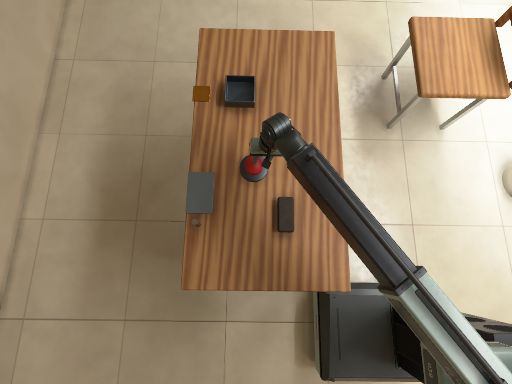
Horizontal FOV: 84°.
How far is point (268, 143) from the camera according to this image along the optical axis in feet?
2.719

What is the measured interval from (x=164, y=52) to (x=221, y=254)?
5.897 ft

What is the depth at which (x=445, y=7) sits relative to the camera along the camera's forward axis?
2.300 meters

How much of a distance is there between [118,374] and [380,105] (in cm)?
242.2

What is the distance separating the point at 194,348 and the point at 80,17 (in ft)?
8.347

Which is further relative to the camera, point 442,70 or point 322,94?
point 442,70

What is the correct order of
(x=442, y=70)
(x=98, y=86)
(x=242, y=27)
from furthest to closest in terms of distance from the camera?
(x=242, y=27) → (x=98, y=86) → (x=442, y=70)

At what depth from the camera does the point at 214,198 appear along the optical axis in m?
1.076

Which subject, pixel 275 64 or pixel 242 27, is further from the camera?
pixel 242 27

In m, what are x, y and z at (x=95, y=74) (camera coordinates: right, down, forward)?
(-1.181, -0.864, 2.103)

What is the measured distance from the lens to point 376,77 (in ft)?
7.003

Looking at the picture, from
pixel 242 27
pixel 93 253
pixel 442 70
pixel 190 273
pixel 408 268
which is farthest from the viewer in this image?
pixel 242 27

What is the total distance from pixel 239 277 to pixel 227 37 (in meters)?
1.008

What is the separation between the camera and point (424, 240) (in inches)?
72.79

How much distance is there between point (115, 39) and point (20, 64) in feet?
2.158

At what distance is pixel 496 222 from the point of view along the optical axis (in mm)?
1885

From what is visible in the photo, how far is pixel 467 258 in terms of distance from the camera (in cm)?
182.6

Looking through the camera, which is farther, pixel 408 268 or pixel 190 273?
pixel 190 273

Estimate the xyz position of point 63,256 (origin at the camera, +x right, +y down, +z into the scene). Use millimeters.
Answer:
(-1205, 404, 1789)

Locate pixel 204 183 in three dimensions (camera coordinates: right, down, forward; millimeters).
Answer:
(-195, -32, 1081)

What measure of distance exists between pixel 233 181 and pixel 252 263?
313 mm

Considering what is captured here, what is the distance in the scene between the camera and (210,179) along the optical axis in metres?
1.085

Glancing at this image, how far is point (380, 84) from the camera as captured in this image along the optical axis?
2.121 metres
